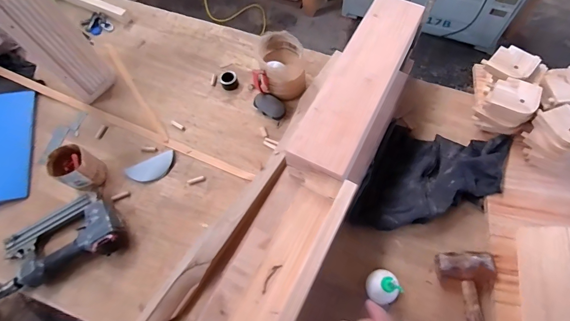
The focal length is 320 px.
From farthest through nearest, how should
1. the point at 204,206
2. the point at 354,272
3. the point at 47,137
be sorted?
the point at 47,137 → the point at 204,206 → the point at 354,272

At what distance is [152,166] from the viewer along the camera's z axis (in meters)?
0.802

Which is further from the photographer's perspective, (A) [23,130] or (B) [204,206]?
(A) [23,130]

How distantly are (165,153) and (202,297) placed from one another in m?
0.339

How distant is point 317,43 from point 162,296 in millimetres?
1686

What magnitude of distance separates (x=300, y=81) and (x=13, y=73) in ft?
2.423

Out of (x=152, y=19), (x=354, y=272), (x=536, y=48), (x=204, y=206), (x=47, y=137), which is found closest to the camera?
(x=354, y=272)

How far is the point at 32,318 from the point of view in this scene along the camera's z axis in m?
1.344

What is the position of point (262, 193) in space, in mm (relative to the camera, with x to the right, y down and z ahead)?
(-48, 73, 740)

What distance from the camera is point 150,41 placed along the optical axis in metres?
0.971

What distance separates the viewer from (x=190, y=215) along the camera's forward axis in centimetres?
76.4

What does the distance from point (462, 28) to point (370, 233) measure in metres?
1.452

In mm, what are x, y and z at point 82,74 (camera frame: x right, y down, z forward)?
(-510, -221, 861)

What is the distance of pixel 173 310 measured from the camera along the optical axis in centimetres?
65.6

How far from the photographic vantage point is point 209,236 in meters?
0.694

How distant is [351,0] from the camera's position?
69.08 inches

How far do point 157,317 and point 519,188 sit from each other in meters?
0.798

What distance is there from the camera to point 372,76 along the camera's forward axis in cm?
67.2

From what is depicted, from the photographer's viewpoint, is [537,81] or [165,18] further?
[165,18]

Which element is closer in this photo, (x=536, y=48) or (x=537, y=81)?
(x=537, y=81)

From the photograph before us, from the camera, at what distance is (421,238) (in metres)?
0.692

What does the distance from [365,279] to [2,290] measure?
27.33 inches

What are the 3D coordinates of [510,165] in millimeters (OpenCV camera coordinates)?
(528, 13, 717)
